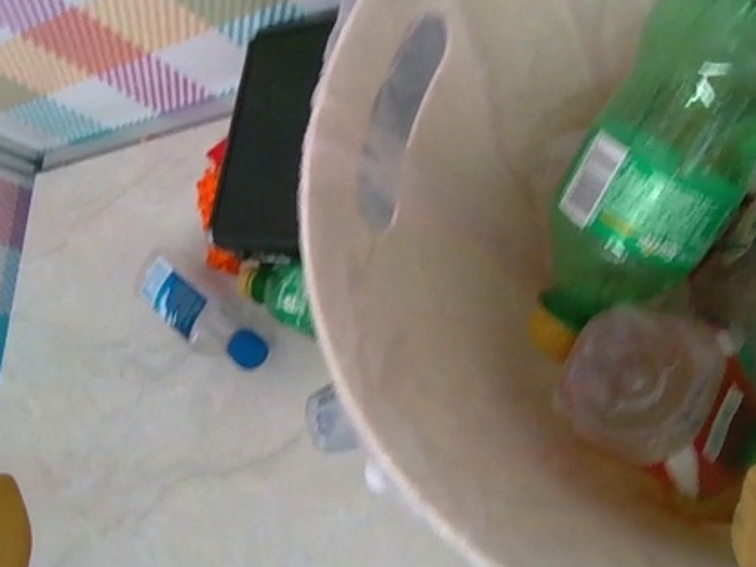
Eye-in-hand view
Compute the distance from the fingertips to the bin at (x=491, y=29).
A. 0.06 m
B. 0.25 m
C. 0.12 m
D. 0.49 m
B. 0.25 m
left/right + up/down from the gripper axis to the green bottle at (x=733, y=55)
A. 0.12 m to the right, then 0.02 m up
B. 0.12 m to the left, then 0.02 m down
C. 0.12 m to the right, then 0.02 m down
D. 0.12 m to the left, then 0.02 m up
A. 0.12 m to the right, then 0.02 m up
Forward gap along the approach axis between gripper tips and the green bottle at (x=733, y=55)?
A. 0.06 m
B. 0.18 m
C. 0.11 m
B. 0.18 m
